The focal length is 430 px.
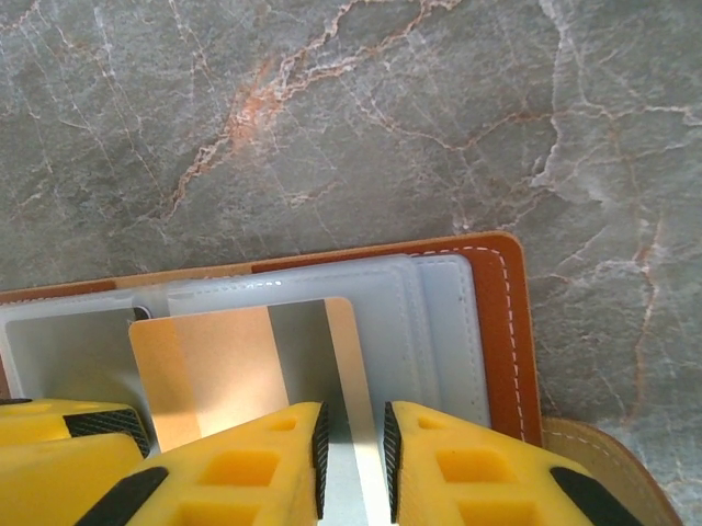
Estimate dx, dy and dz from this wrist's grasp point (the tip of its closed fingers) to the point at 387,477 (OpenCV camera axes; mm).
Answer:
(7, 13, 0)

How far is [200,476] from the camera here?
0.063 metres

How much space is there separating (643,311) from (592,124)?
0.121 ft

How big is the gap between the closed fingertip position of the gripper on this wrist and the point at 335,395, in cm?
0.7

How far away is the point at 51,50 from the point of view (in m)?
0.106

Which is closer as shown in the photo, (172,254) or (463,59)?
(463,59)

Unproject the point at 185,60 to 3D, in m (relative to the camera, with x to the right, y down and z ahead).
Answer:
(-0.038, -0.045, 0.096)

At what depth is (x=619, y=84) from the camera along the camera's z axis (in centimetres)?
7.4

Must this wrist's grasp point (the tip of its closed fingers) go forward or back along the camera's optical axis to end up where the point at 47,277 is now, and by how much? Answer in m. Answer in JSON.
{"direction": "forward", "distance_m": 0.030}

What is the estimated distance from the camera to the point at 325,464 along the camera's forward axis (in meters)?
0.096

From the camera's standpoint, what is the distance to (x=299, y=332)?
0.092 meters

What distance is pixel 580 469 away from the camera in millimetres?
63

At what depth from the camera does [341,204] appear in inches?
3.69

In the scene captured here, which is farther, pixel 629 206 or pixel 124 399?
pixel 124 399

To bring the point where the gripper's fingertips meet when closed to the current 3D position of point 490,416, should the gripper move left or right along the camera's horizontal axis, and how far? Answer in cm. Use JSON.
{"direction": "right", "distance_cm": 2.8}

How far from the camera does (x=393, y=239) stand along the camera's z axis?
0.303ft

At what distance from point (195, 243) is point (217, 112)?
32mm

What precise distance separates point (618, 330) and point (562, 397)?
18mm

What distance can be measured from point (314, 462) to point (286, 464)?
0.051 feet

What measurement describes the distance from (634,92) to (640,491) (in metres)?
0.067

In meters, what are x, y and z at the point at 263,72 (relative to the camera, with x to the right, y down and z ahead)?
(-0.020, -0.040, 0.092)

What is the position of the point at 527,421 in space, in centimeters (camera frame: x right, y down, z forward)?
(3.5, 3.4, 8.8)

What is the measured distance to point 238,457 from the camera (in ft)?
0.231

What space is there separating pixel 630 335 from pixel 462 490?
49 millimetres
